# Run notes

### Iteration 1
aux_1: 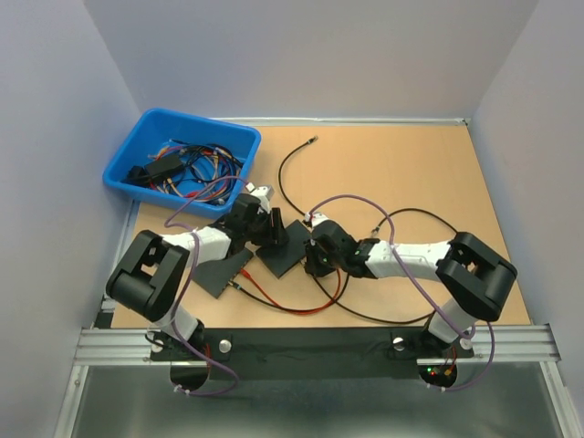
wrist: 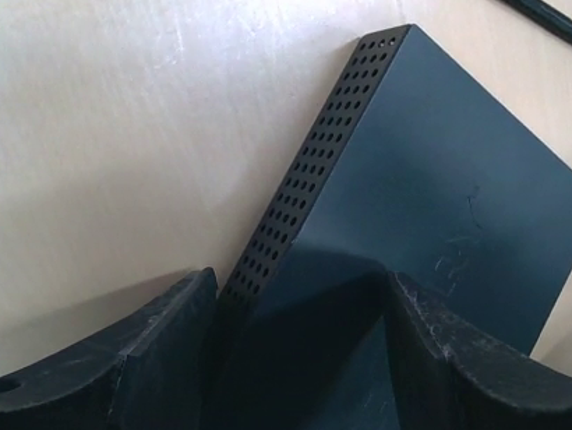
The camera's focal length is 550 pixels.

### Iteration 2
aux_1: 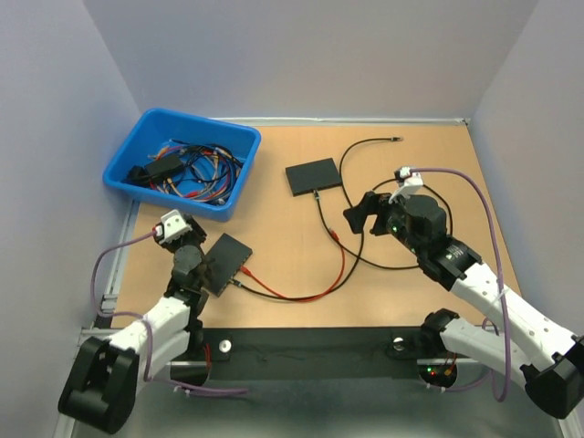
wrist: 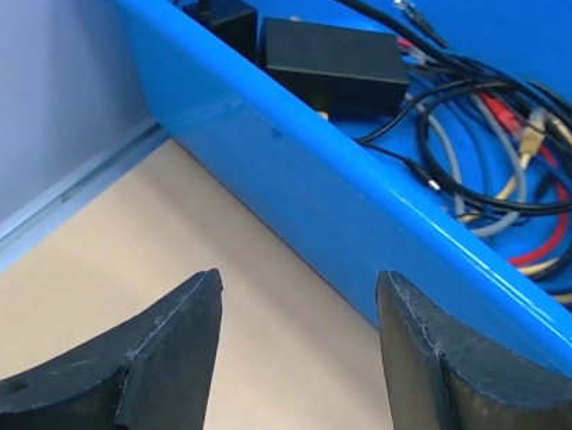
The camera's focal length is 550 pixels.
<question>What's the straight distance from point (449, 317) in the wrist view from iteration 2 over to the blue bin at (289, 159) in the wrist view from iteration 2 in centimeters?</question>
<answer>17.3 centimeters</answer>

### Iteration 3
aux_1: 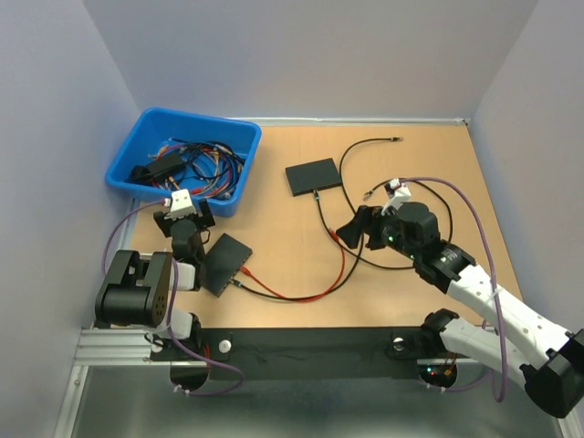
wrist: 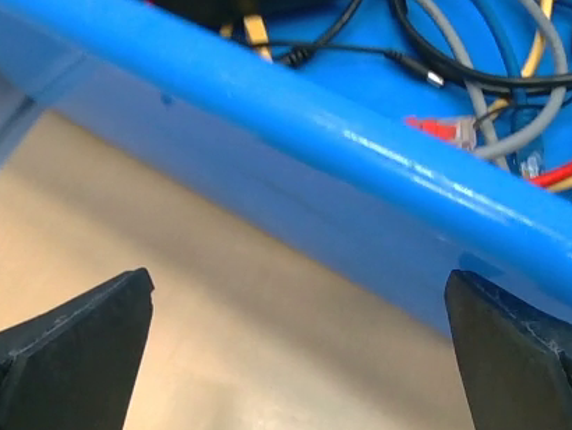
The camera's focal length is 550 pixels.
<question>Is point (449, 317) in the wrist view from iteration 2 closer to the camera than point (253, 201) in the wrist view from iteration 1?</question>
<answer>yes</answer>
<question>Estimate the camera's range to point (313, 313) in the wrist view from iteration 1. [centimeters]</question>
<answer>13.9 centimeters</answer>
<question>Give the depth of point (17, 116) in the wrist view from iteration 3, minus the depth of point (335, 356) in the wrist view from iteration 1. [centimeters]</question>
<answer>16.3 centimeters</answer>
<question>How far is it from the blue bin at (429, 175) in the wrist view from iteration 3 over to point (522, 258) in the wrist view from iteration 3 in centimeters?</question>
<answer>2.4 centimeters</answer>
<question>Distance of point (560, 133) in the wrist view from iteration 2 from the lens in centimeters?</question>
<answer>40.3 centimeters</answer>
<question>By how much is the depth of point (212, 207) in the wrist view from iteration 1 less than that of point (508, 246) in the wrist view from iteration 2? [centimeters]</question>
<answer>19.8 centimeters</answer>
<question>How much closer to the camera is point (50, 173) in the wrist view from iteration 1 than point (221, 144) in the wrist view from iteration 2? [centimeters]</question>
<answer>19.0 centimeters</answer>
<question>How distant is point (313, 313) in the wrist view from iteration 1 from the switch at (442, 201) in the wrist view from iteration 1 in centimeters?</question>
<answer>4.8 centimeters</answer>
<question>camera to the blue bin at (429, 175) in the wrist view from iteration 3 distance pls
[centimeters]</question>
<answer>10.7 centimeters</answer>
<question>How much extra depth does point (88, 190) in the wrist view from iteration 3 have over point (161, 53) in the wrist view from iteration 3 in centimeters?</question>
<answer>12.4 centimeters</answer>
